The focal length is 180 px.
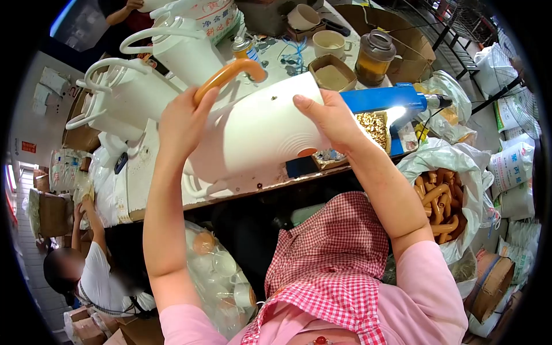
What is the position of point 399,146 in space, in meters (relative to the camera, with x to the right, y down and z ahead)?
(0.361, -0.095, 0.419)

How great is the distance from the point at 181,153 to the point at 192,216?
1086 millimetres

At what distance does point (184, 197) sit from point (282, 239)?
36.1 centimetres

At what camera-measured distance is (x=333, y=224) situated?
527 millimetres

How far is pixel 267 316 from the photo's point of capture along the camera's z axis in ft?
0.739

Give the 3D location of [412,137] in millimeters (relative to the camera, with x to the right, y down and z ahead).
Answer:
(432, -132, 426)

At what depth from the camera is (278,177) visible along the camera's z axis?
492 mm

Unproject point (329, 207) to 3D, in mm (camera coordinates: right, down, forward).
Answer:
(176, 95, 564)

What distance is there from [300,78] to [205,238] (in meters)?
0.635

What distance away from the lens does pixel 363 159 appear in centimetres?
23.9

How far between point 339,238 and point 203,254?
50.9 cm

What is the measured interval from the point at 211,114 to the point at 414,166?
1.593 ft

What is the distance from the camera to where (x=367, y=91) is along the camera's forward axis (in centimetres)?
29.3

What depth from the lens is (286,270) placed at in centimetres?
46.9

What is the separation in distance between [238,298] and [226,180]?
18.90 inches

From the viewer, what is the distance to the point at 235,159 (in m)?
0.320

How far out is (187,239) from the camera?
0.658 meters

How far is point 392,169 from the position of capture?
0.769ft
